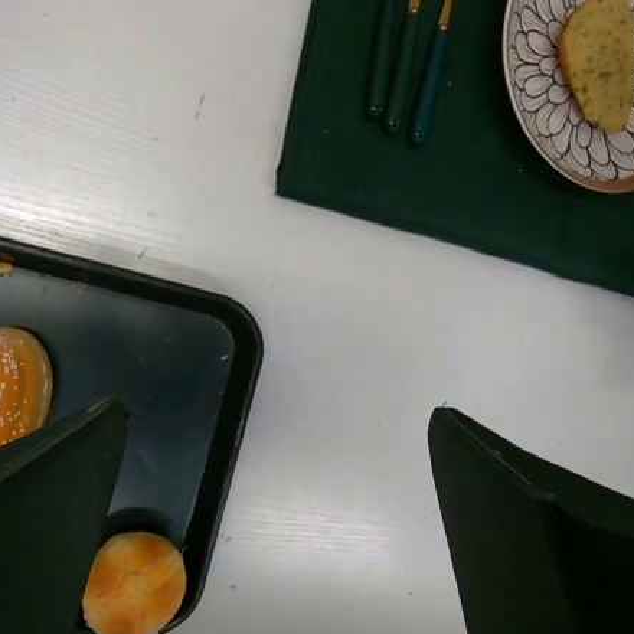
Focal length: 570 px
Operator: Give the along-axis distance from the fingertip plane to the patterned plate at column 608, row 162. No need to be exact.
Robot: 0.33 meters.
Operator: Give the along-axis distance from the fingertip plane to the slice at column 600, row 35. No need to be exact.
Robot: 0.36 meters.
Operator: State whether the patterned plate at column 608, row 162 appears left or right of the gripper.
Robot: Right.
